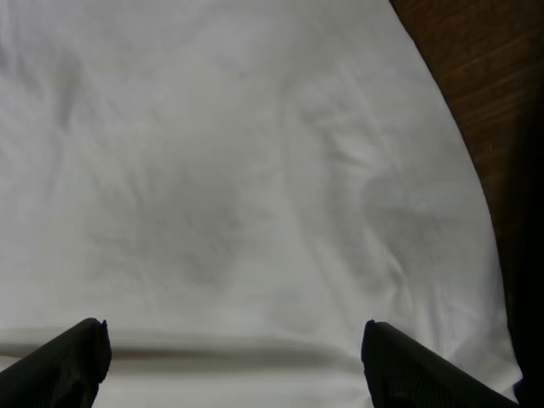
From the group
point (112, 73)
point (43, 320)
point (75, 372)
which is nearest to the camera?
point (75, 372)

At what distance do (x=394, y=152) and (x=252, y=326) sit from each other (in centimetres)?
9.8

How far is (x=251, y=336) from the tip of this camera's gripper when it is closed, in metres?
0.082

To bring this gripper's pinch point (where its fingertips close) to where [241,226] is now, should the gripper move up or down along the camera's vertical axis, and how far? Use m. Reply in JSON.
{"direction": "up", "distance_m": 0.025}

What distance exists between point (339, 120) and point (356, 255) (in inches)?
2.13

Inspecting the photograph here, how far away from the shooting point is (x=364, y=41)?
0.137m

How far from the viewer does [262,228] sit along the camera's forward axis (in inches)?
6.32

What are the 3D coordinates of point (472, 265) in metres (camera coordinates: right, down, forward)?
(0.073, 0.023, 0.143)

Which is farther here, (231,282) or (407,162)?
(231,282)

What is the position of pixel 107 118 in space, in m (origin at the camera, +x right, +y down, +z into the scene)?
(-0.080, -0.041, 0.170)

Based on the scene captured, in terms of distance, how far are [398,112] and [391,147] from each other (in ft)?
0.042

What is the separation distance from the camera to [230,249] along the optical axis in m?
0.166

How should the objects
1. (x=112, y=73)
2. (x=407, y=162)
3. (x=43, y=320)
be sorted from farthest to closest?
1. (x=43, y=320)
2. (x=112, y=73)
3. (x=407, y=162)

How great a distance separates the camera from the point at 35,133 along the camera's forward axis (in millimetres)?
183

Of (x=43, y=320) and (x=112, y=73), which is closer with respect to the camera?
(x=112, y=73)

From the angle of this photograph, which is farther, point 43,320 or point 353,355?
point 43,320

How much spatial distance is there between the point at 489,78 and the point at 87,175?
0.176 m

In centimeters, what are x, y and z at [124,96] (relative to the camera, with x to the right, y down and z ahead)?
(-6.9, -5.0, 16.6)

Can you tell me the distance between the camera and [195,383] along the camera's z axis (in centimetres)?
18.5

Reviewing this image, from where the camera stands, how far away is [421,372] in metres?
0.071

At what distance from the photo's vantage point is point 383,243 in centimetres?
14.9

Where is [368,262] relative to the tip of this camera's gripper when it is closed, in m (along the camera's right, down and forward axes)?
(0.048, -0.011, 0.058)

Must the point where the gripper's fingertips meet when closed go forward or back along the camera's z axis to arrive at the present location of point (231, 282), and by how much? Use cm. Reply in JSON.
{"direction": "forward", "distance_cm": 7.5}

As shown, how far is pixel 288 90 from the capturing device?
14.7 centimetres

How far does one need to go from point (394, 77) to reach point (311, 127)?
0.034 meters

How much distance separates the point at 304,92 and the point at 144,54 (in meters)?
0.075

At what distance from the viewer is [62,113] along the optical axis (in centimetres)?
17.6
